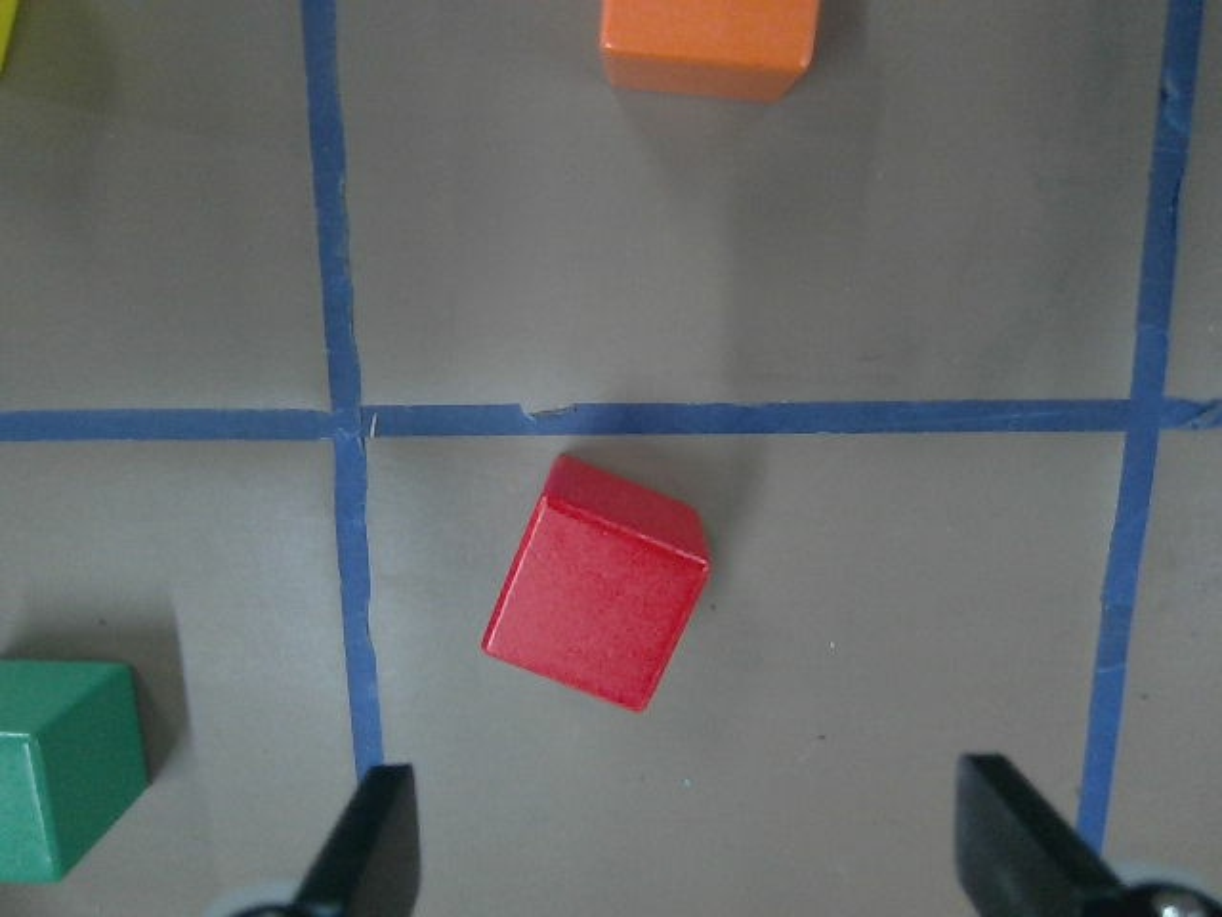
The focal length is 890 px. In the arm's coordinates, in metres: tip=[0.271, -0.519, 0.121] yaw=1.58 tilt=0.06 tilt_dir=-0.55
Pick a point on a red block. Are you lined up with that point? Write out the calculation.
Red block: at (608, 572)
Where the gripper would land: (668, 626)
Error right in the image: about -0.016 m
Error up in the image: about 0.016 m
Image right, in the arm's axes = (cos(yaw), sin(yaw)) = (cos(1.58), sin(1.58)) = (-0.009, 1.000)
Image up, in the arm's axes = (-sin(yaw), cos(yaw)) = (-1.000, -0.009)
Move = error right * image right + error up * image up = -0.016 * (-0.009, 1.000) + 0.016 * (-1.000, -0.009) = (-0.016, -0.016) m
New position = tip + move = (0.271, -0.519) + (-0.016, -0.016) = (0.255, -0.535) m
Length of the move = sqrt((-0.016)^2 + (-0.016)^2) = 0.023 m
Lined up (within 0.02 m)? 0.023 >= 0.02, so no
